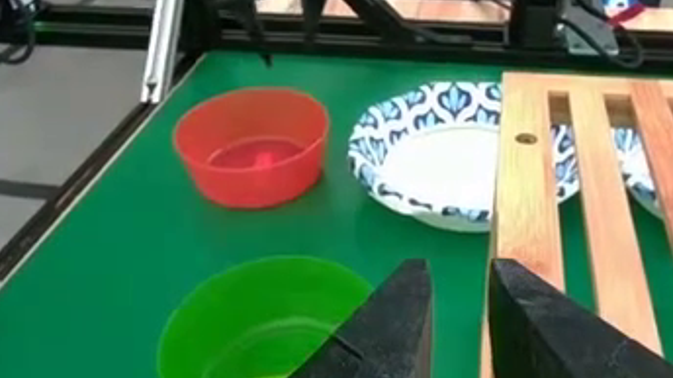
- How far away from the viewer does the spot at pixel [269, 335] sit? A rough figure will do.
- About 0.39 m.
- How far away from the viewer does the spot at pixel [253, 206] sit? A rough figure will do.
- About 0.50 m.
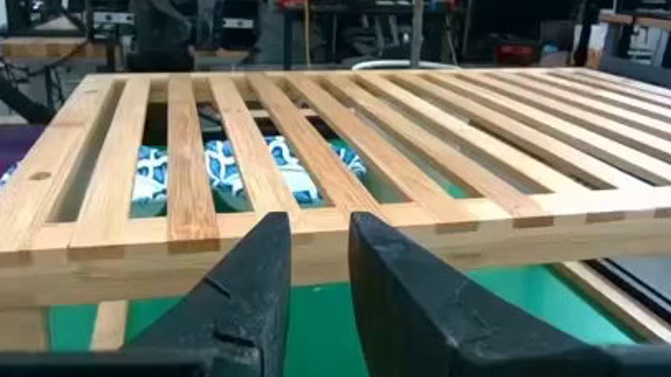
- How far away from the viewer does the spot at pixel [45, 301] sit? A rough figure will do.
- About 0.15 m.
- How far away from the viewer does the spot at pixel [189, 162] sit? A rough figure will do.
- About 0.21 m.
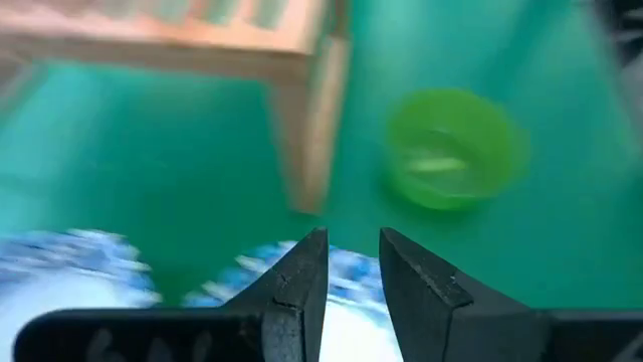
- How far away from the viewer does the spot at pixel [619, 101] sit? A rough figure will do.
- About 0.36 m.
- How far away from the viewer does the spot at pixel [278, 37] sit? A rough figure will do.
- About 0.15 m.
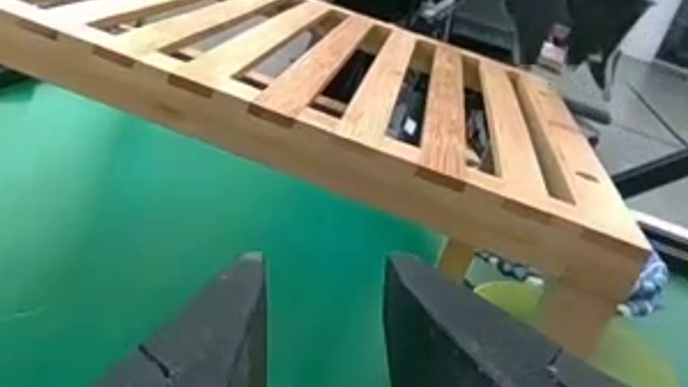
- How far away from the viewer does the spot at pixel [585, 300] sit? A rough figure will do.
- About 0.23 m.
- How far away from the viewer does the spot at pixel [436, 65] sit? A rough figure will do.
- About 0.36 m.
